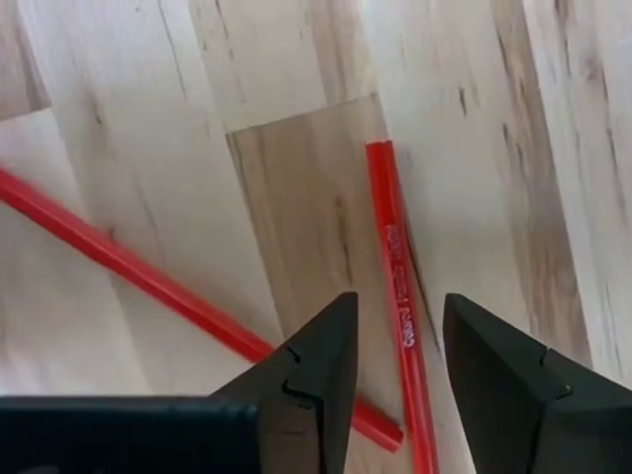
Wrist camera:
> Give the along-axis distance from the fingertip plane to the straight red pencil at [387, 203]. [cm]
1.8
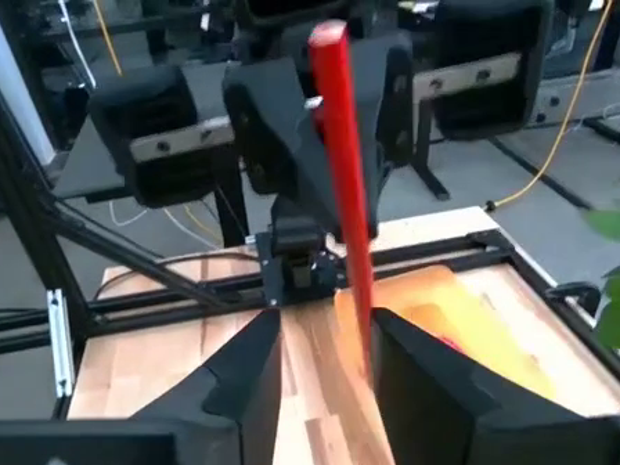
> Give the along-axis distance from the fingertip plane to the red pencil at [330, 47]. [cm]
0.8
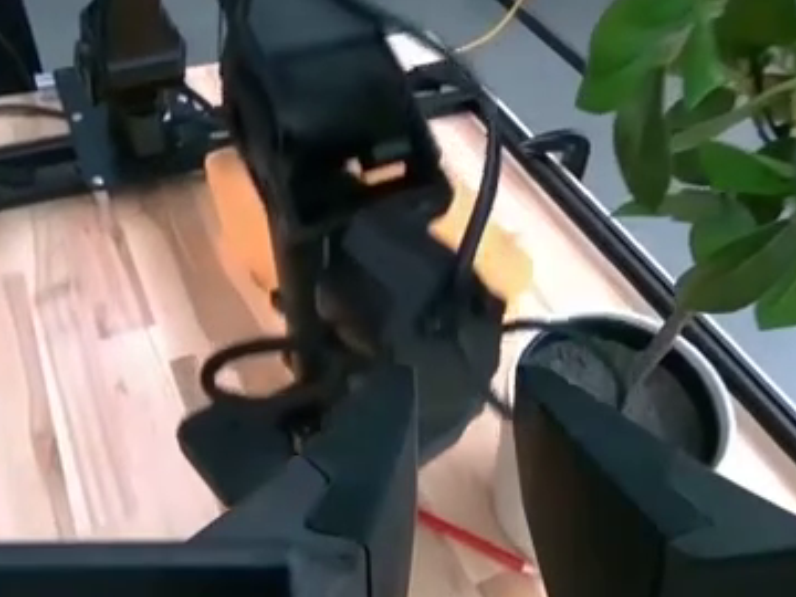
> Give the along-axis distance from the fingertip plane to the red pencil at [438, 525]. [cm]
30.6
